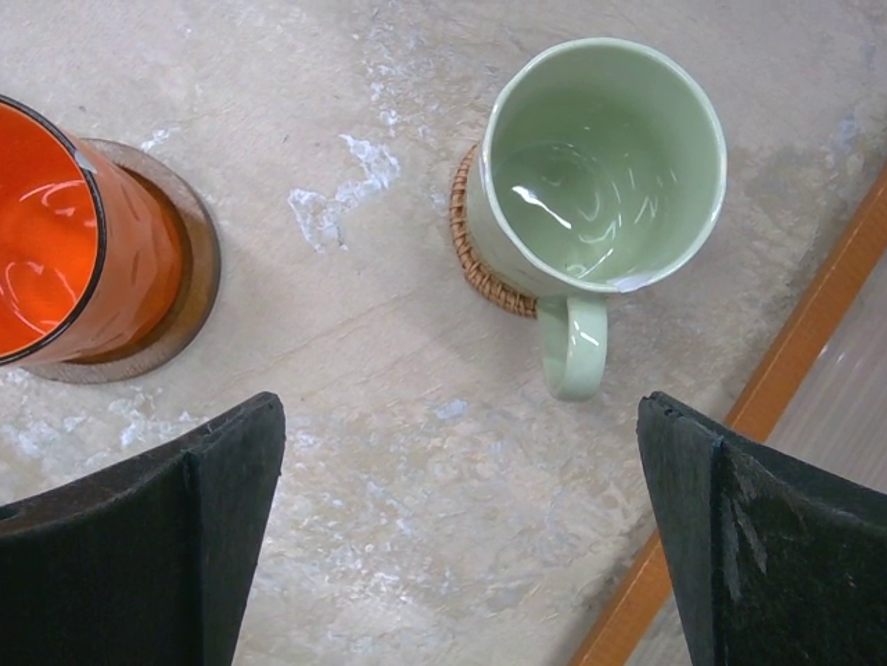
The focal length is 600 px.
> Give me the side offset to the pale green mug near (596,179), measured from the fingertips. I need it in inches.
Right 2.5in.
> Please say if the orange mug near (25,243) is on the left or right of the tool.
Left.
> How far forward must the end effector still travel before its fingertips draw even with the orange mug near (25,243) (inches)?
4.4in.
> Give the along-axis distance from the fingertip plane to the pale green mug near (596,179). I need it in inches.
6.3in.
